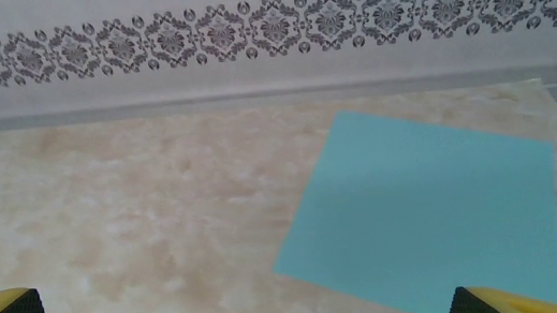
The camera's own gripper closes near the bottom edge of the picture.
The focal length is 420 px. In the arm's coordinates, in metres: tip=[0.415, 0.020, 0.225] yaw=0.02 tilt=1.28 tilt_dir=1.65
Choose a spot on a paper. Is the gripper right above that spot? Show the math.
Paper: pixel (415, 211)
Going straight down, the gripper lands: below the image
Error right in the image ≈ 0.108 m
Error up in the image ≈ 0.180 m
Image right, in the arm's axes = (cos(yaw), sin(yaw)) = (cos(0.02), sin(0.02)) = (1.000, 0.020)
Image up, in the arm's axes = (-sin(yaw), cos(yaw)) = (-0.020, 1.000)
Move = error right * image right + error up * image up = 0.108 * (1.000, 0.020) + 0.180 * (-0.020, 1.000) = (0.104, 0.182) m
Target = tip + move = (0.415, 0.020) + (0.104, 0.182) = (0.519, 0.202) m
Distance to move = sqrt(0.104^2 + 0.182^2) = 0.210 m
Lined up (within 0.02 m)? 0.210 >= 0.02, so no
